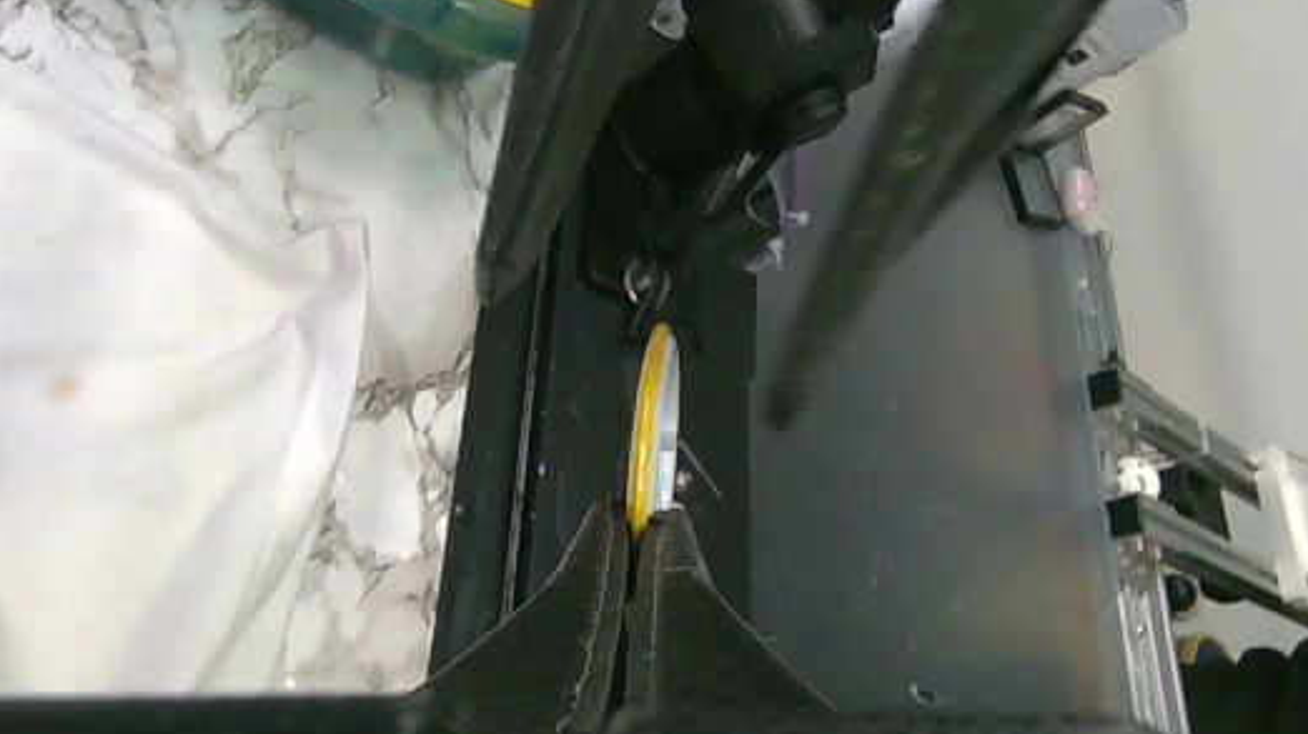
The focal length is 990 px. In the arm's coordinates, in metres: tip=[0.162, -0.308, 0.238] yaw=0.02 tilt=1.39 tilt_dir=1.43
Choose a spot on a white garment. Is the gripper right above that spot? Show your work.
White garment: at (116, 354)
Spot straight below the gripper: (207, 709)
Error right in the picture ~ -0.051 m
Error up in the picture ~ 0.106 m
Picture right, in the arm's axes = (cos(yaw), sin(yaw)) = (cos(0.02), sin(0.02)) = (1.000, 0.020)
Picture up, in the arm's axes = (-sin(yaw), cos(yaw)) = (-0.020, 1.000)
Move = error right * picture right + error up * picture up = -0.051 * (1.000, 0.020) + 0.106 * (-0.020, 1.000) = (-0.053, 0.105) m
Goal = tip + move = (0.162, -0.308) + (-0.053, 0.105) = (0.109, -0.203) m
Distance to move = sqrt((-0.053)**2 + 0.105**2) = 0.118 m
Lined up (within 0.02 m)? 0.118 >= 0.02, so no
